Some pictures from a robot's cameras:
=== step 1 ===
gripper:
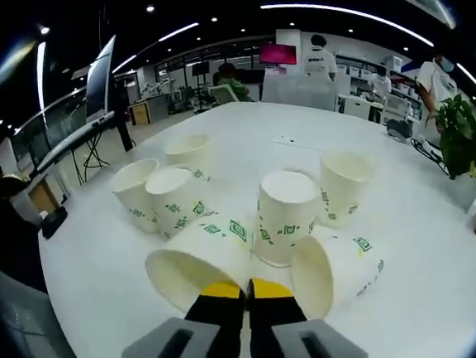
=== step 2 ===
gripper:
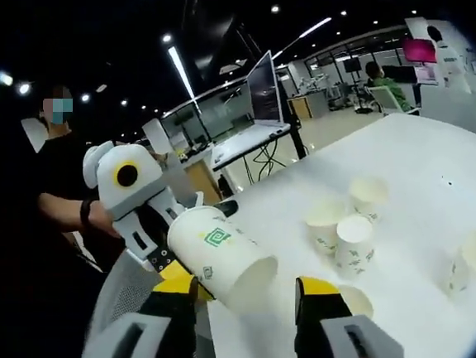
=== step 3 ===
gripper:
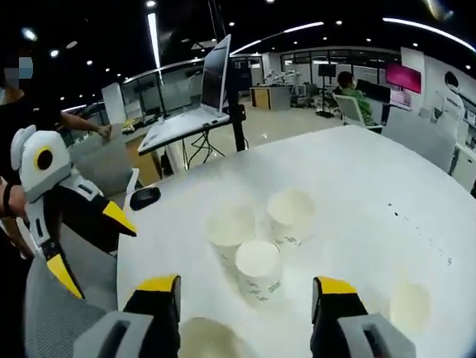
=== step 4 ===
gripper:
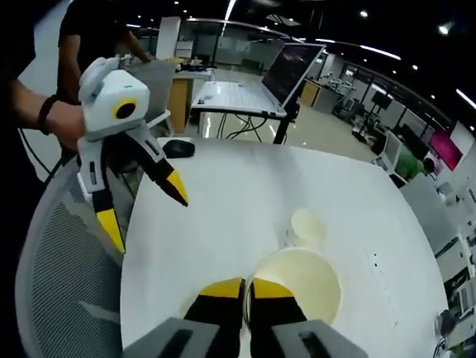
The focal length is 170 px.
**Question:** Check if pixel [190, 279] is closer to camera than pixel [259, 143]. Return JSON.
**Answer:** {"value": true}

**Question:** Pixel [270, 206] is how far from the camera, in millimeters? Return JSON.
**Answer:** {"value_mm": 411}

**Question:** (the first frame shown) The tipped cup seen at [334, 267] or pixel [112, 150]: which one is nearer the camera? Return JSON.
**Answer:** {"value": "tipped cup seen at [334, 267]"}

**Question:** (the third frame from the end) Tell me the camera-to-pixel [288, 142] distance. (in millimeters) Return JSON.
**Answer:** {"value_mm": 3315}

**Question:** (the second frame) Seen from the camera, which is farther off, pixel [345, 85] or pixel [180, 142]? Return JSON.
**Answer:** {"value": "pixel [180, 142]"}

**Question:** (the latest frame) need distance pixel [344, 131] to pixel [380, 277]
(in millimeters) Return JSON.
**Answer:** {"value_mm": 3906}

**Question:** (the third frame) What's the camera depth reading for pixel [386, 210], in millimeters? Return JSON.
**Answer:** {"value_mm": 291}

